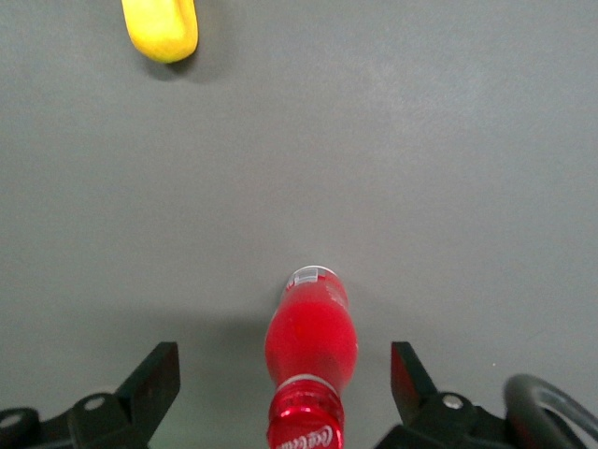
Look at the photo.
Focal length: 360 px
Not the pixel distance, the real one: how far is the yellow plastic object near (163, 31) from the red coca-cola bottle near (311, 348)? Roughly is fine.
24 cm

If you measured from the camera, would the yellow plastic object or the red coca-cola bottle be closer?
the red coca-cola bottle

